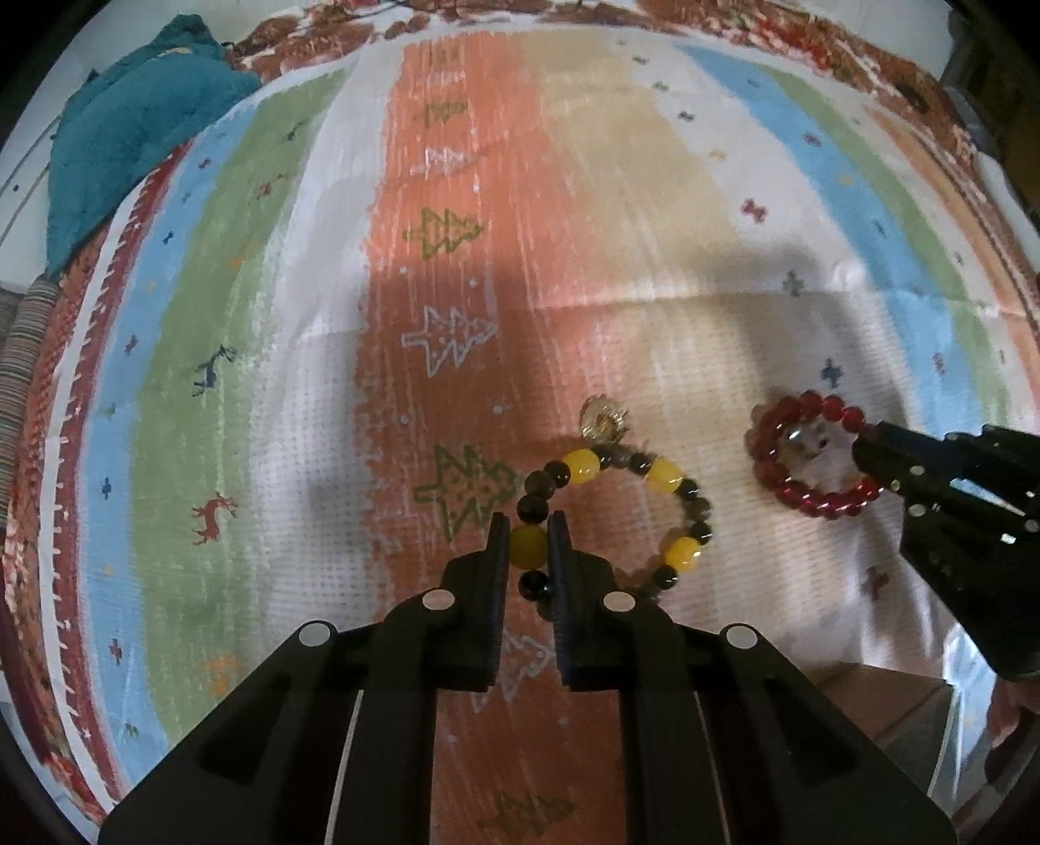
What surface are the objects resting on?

They are resting on a cloth with colourful stripes and small printed figures.

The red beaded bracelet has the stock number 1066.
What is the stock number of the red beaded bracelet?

The red beaded bracelet's stock number is 1066.

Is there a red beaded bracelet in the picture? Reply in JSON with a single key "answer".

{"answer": "yes"}

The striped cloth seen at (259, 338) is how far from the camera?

17.4 cm

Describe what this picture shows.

Two beaded bracelets, one black and yellow and the other red, lie on a colourful striped cloth, with black gripper jaws around the nearer one's beads and another black gripper by the red one.

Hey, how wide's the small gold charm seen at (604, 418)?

2.0 cm

